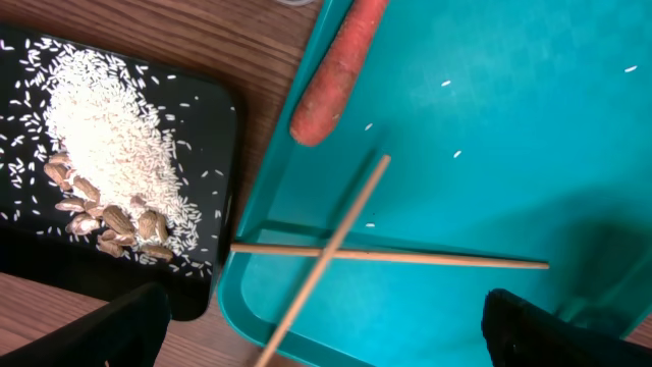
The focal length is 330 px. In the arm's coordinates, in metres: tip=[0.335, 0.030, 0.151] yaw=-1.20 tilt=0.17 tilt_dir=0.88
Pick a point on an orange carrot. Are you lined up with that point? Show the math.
Orange carrot: at (320, 108)
Going straight down, the gripper lands at: (344, 167)
Offset right in the image: about -0.015 m
Offset up in the image: about 0.043 m
Image right, in the arm's axes = (cos(yaw), sin(yaw)) = (cos(-1.20), sin(-1.20)) = (0.362, -0.932)
Image up, in the arm's axes = (-sin(yaw), cos(yaw)) = (0.932, 0.362)
Move = offset right * image right + offset up * image up = -0.015 * (0.362, -0.932) + 0.043 * (0.932, 0.362) = (0.035, 0.030) m
Goal = tip + move = (0.335, 0.030) + (0.035, 0.030) = (0.370, 0.060) m
Distance to move = sqrt(0.035^2 + 0.030^2) = 0.046 m
Lined up (within 0.02 m)? 0.046 >= 0.02, so no
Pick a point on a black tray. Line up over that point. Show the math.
Black tray: at (51, 260)
Going straight down, the gripper lands at: (344, 167)
Offset right in the image: about -0.244 m
Offset up in the image: about -0.086 m
Image right, in the arm's axes = (cos(yaw), sin(yaw)) = (cos(-1.20), sin(-1.20)) = (0.362, -0.932)
Image up, in the arm's axes = (-sin(yaw), cos(yaw)) = (0.932, 0.362)
Move = offset right * image right + offset up * image up = -0.244 * (0.362, -0.932) + (-0.086) * (0.932, 0.362) = (-0.168, 0.196) m
Goal = tip + move = (0.335, 0.030) + (-0.168, 0.196) = (0.167, 0.226) m
Distance to move = sqrt((-0.168)^2 + 0.196^2) = 0.258 m
Lined up before moving (within 0.02 m)? 0.258 >= 0.02, so no
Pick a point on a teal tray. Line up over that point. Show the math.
Teal tray: at (540, 197)
Going straight down, the gripper lands at: (344, 167)
Offset right in the image: about 0.140 m
Offset up in the image: about -0.017 m
Image right, in the arm's axes = (cos(yaw), sin(yaw)) = (cos(-1.20), sin(-1.20)) = (0.362, -0.932)
Image up, in the arm's axes = (-sin(yaw), cos(yaw)) = (0.932, 0.362)
Move = offset right * image right + offset up * image up = 0.140 * (0.362, -0.932) + (-0.017) * (0.932, 0.362) = (0.035, -0.137) m
Goal = tip + move = (0.335, 0.030) + (0.035, -0.137) = (0.370, -0.107) m
Distance to move = sqrt(0.035^2 + (-0.137)^2) = 0.141 m
Lined up before moving (within 0.02 m)? 0.141 >= 0.02, so no
